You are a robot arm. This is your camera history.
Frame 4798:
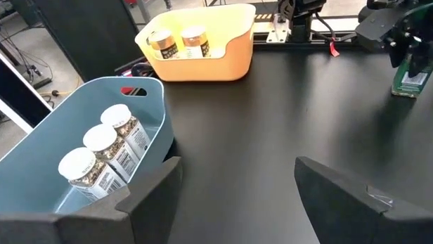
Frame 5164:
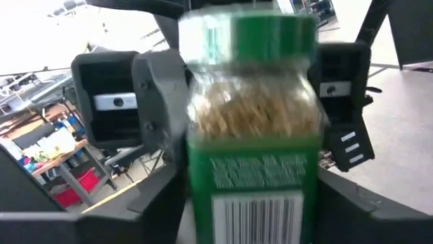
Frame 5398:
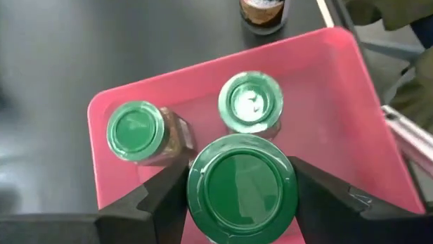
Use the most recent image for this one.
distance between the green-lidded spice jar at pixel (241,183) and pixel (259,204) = 0.4 in.
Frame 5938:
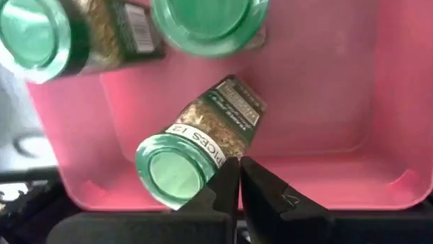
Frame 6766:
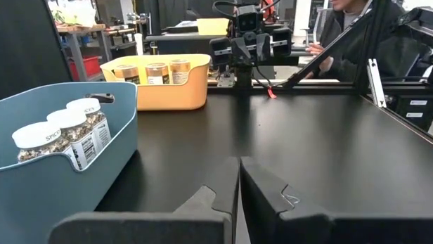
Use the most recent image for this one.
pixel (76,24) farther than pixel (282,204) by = 113.6 in.
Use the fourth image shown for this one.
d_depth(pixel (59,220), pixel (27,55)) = 4.9 in.
